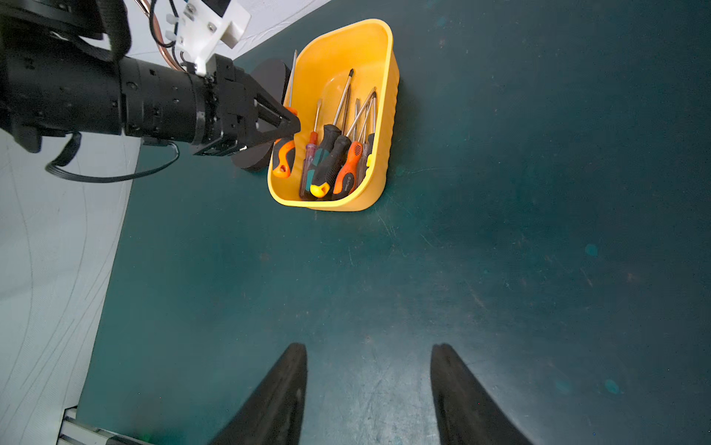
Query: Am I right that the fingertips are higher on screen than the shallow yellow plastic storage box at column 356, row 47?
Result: No.
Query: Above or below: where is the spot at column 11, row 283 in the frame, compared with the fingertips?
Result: Above.
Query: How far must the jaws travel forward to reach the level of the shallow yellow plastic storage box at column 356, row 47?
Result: About 39.4 centimeters.
